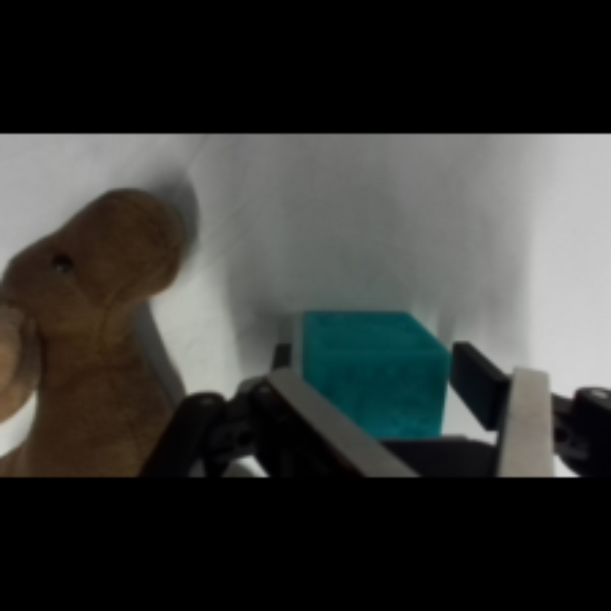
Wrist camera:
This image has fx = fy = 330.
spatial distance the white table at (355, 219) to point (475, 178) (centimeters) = 6
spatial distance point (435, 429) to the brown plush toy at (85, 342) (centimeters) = 14
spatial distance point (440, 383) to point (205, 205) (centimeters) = 12
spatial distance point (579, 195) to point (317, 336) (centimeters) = 14
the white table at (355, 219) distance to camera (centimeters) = 15
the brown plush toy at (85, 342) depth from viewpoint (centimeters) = 12
